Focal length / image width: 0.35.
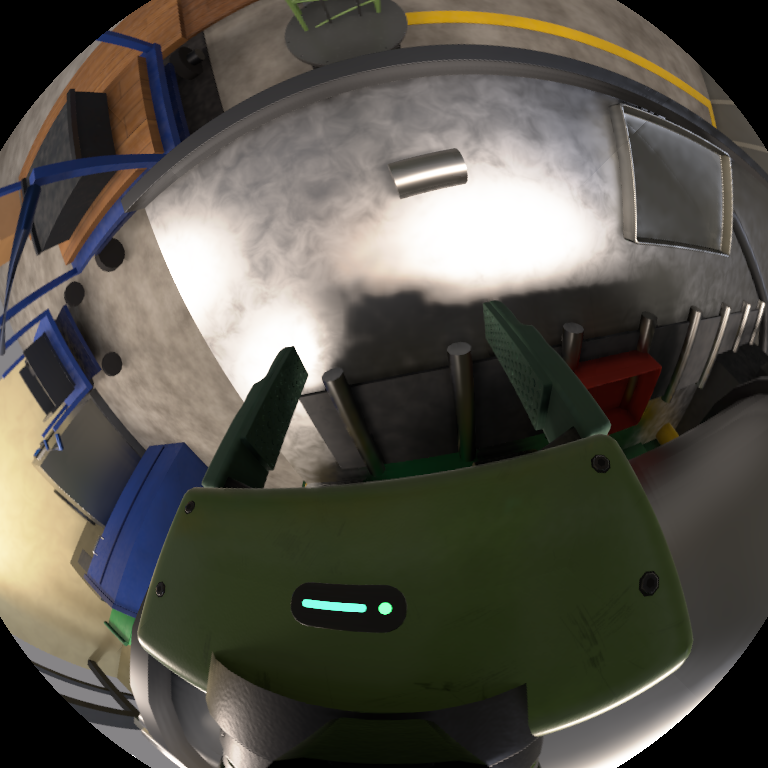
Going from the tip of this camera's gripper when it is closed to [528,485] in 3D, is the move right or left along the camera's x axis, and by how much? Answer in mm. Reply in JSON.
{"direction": "right", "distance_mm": 22}

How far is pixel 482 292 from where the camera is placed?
527 mm

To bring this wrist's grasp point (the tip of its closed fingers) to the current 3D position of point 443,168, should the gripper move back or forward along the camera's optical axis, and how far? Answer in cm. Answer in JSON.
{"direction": "forward", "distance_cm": 18.3}

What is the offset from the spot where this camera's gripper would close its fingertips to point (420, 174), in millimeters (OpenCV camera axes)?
(55, -308, 192)

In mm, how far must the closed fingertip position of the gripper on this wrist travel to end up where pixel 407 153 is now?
448

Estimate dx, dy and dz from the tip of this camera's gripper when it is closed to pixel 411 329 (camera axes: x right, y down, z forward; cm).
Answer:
(5.8, -9.7, 44.4)

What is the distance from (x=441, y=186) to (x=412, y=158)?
0.069 meters

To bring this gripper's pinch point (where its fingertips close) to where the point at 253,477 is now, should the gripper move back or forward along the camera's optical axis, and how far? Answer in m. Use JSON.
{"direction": "back", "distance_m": 0.049}

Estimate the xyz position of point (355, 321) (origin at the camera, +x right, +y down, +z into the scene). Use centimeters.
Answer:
(-6.2, -13.7, 57.9)

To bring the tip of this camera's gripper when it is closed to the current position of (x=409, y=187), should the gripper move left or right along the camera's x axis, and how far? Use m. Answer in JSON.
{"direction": "right", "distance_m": 0.038}

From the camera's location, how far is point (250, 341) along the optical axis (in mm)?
610

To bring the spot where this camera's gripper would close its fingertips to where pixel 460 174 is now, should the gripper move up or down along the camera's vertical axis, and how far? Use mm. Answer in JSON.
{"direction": "up", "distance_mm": 316}

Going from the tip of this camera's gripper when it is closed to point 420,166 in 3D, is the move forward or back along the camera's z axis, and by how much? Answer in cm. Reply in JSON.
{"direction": "forward", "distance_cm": 18.5}

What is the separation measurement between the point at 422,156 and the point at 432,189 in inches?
2.45

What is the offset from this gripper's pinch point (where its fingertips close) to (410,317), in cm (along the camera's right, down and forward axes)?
(5.4, -12.0, 42.6)

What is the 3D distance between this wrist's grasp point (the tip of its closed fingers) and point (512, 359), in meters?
0.067

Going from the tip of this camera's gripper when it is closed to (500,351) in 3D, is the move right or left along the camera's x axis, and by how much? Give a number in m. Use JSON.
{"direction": "right", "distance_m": 0.050}

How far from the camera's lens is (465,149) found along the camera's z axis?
1.139 feet

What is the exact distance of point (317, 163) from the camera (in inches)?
14.62

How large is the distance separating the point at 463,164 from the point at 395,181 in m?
0.116
